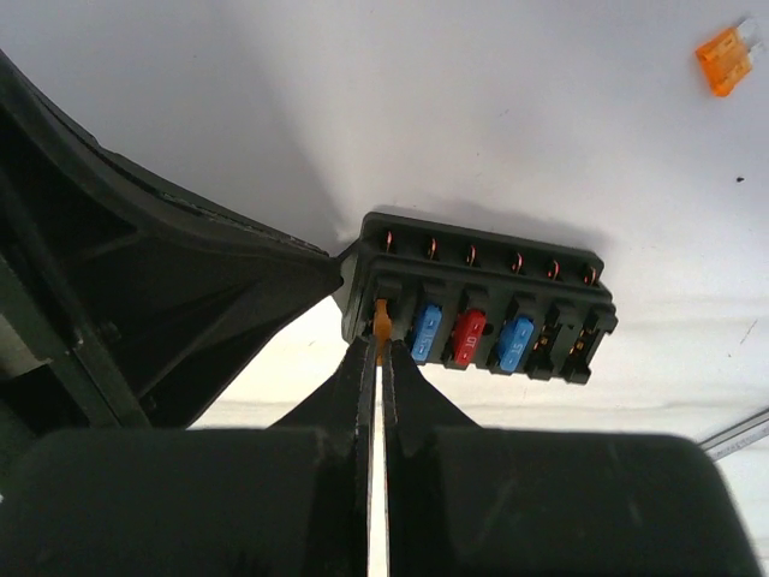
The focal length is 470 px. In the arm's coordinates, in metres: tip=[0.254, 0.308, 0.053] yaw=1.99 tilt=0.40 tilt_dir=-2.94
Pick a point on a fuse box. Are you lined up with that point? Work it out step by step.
Fuse box: at (506, 305)
Where the gripper would land: (367, 324)
Error right in the picture ≈ 0.047 m
Error up in the picture ≈ 0.005 m
Picture right, in the arm's axes = (cos(yaw), sin(yaw)) = (cos(1.99), sin(1.99)) = (-0.407, 0.913)
Picture up, in the arm's axes = (-sin(yaw), cos(yaw)) = (-0.913, -0.407)
Move = error right × picture right + error up × picture up = 0.047 × (-0.407, 0.913) + 0.005 × (-0.913, -0.407) = (-0.024, 0.041) m
Goal = tip + move = (0.254, 0.308) + (-0.024, 0.041) = (0.230, 0.349) m
Length of the move = √((-0.024)² + 0.041²) = 0.048 m
Lined up (within 0.02 m)? 0.048 ≥ 0.02, so no
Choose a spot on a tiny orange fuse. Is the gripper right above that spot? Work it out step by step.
Tiny orange fuse: at (727, 57)
Where the gripper would land: (367, 324)
Error right in the picture ≈ 0.121 m
Error up in the picture ≈ 0.081 m
Picture right, in the arm's axes = (cos(yaw), sin(yaw)) = (cos(1.99), sin(1.99)) = (-0.407, 0.913)
Picture up, in the arm's axes = (-sin(yaw), cos(yaw)) = (-0.913, -0.407)
Move = error right × picture right + error up × picture up = 0.121 × (-0.407, 0.913) + 0.081 × (-0.913, -0.407) = (-0.123, 0.078) m
Goal = tip + move = (0.254, 0.308) + (-0.123, 0.078) = (0.131, 0.386) m
Length of the move = √((-0.123)² + 0.078²) = 0.146 m
Lined up (within 0.02 m)? 0.146 ≥ 0.02, so no
